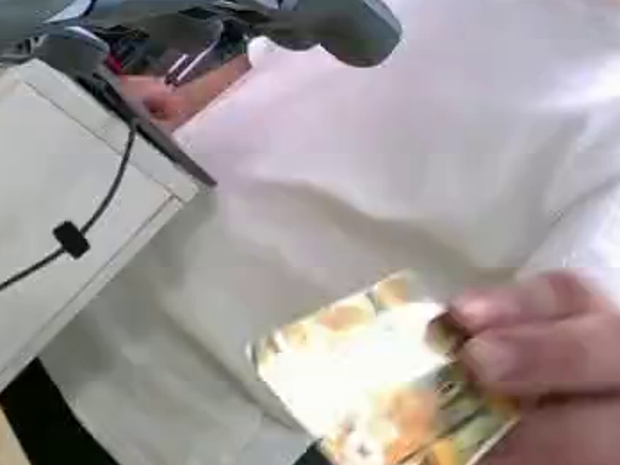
Seen from the camera, the spot at (419, 136) lies at a depth of sixty-four centimetres.
The direct distance between the spot at (432, 255) and the spot at (203, 319) works out to twenty centimetres.
The spot at (530, 139) sits sixty-one centimetres from the camera.
The spot at (579, 113) sits sixty-one centimetres from the camera.
The distance from the camera to the spot at (432, 255) is sixty-three centimetres.
From the viewpoint of this photo, the spot at (203, 319) is sixty-eight centimetres away.
